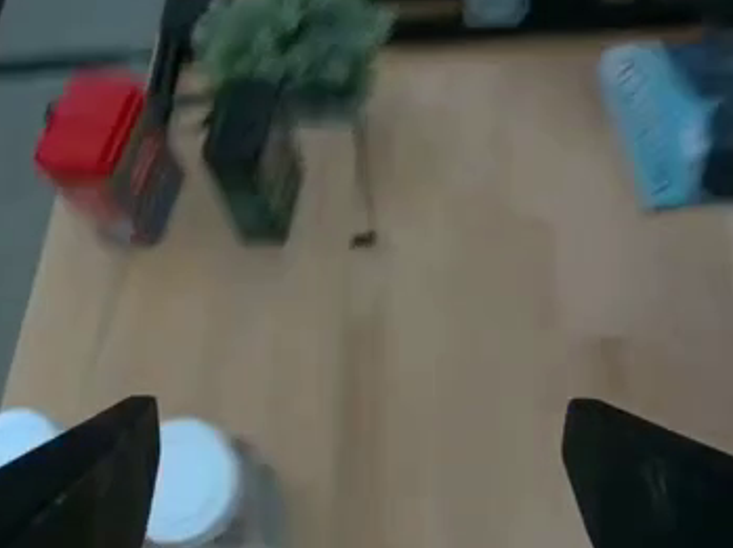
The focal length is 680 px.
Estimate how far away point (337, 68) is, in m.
0.509
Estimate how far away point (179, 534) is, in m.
0.236
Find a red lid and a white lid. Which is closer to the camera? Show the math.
Red lid: at (99, 106), depth: about 36.2 cm
White lid: at (198, 486), depth: about 24.0 cm
Comparison: 24.0 < 36.2
Answer: white lid
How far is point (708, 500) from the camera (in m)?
0.074
